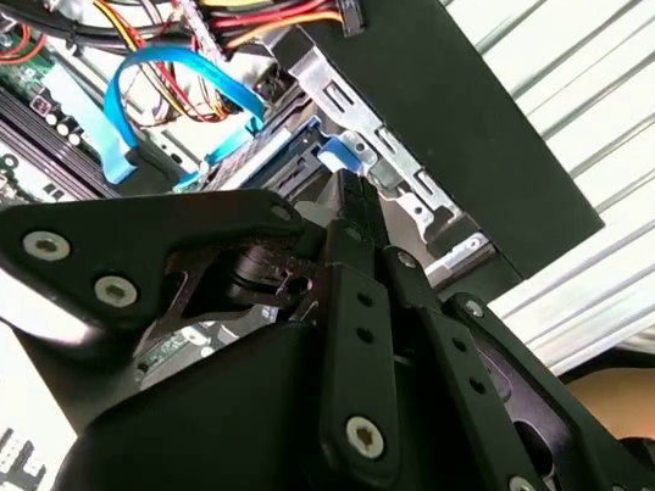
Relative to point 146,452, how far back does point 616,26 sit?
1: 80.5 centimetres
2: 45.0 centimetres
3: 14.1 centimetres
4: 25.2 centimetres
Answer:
4
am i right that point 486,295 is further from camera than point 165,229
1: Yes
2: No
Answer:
1
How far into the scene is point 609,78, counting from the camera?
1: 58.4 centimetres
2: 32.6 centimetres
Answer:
2
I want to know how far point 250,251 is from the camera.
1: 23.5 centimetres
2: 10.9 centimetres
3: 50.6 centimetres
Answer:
2
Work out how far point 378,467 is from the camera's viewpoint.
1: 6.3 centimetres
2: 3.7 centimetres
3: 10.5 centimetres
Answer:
1
